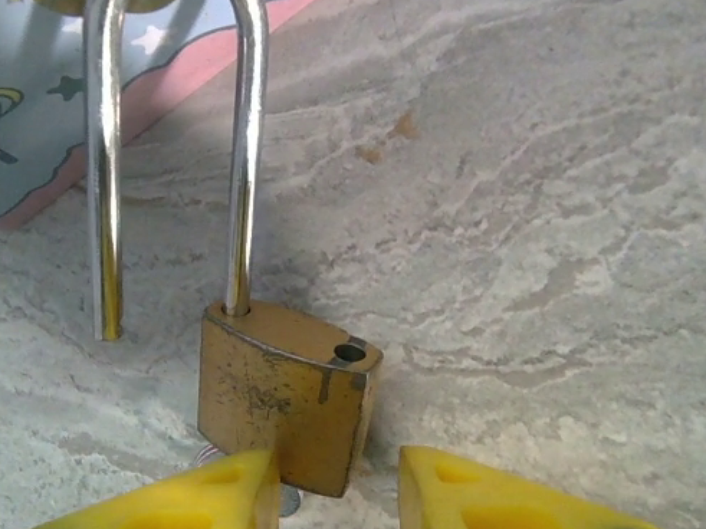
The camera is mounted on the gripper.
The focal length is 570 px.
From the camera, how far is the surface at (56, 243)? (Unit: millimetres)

123

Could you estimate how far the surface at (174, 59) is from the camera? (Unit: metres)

0.102

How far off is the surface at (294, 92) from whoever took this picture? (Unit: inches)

4.1

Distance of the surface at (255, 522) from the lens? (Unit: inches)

2.8

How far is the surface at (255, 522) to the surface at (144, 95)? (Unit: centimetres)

8.0

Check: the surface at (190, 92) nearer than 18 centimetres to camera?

Yes.

